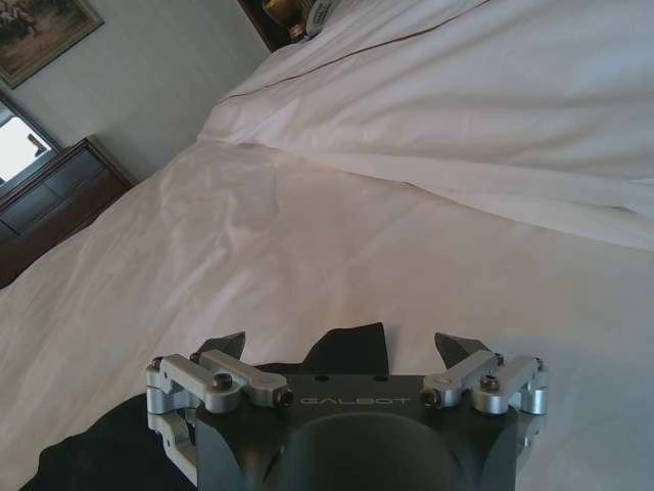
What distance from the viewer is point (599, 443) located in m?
0.169

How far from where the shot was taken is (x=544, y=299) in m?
0.227

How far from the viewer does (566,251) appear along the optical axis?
238 millimetres

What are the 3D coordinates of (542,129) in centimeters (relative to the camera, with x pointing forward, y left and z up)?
(24.6, -13.6, 7.4)

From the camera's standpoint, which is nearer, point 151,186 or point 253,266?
point 253,266

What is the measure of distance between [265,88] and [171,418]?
828mm

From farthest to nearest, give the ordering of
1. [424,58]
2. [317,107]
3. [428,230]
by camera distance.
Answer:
[317,107] → [424,58] → [428,230]

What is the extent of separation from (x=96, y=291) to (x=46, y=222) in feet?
7.949

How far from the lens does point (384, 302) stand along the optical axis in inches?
11.91

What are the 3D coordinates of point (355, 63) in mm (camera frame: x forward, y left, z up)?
(519, -42, 241)

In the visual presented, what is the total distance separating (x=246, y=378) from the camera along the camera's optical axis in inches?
4.94

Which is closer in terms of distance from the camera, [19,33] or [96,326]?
[96,326]

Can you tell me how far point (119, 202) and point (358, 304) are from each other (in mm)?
1296

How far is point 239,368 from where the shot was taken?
133 mm

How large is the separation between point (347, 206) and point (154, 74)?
321.3 centimetres

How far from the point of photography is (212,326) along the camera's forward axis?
405 millimetres

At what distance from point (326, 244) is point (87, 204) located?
2.848 m

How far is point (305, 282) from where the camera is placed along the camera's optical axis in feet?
1.211

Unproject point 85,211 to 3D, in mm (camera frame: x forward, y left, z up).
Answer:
(2730, 1629, 260)

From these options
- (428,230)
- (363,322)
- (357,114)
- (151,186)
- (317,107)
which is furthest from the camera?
(151,186)

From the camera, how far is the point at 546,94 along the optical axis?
0.259 metres

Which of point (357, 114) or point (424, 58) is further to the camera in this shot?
point (357, 114)

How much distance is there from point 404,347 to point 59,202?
302.1 centimetres
